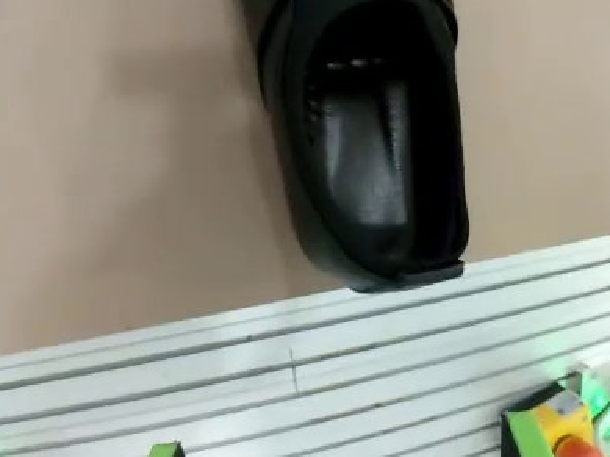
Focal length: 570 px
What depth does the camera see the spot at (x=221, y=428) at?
45.0 centimetres
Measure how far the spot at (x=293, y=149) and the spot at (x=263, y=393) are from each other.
30.9 centimetres
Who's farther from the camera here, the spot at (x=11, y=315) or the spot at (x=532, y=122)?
the spot at (x=532, y=122)
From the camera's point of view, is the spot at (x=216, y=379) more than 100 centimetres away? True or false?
false
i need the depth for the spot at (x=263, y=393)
45.3 centimetres
